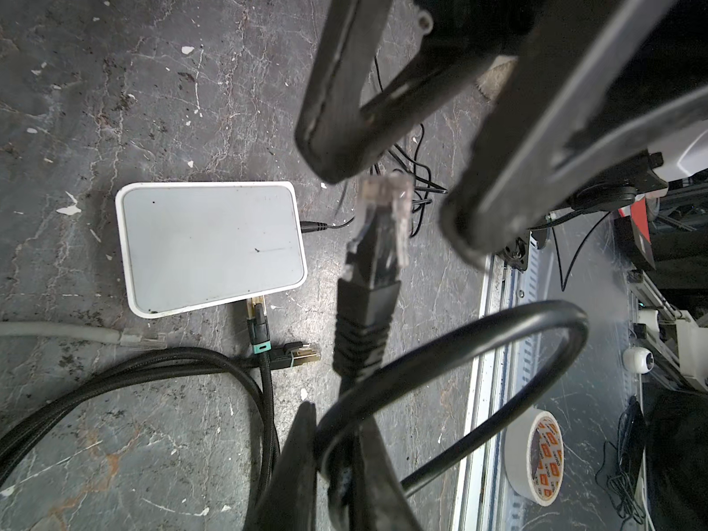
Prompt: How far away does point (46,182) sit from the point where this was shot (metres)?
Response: approx. 0.146 metres

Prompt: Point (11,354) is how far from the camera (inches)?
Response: approx. 5.3 inches

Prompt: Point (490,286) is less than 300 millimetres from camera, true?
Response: no

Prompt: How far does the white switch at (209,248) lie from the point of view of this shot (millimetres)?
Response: approx. 171 millimetres

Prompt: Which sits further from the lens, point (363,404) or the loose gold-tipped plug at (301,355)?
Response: the loose gold-tipped plug at (301,355)

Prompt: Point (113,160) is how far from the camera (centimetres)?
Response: approx. 16.4 centimetres

